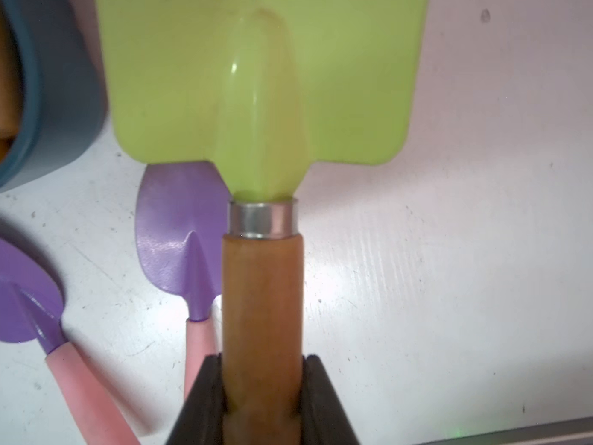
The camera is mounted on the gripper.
What depth would a depth sensor at the camera report for point 248,412? I need it in millimeters. Use a full sentence. Answer: The z-distance from the camera to point 248,412 is 69 mm.
depth from camera for the lime-green shovel at 261,64
I need it in millimeters. Use a full sentence. Answer: From the look of it, the lime-green shovel at 261,64 is 69 mm from the camera.
camera to the box at 58,86 distance pls
I need it in millimeters. Use a full sentence. Answer: The box at 58,86 has a depth from the camera of 121 mm.
Under 300 mm from the camera, point 28,119? Answer: Yes
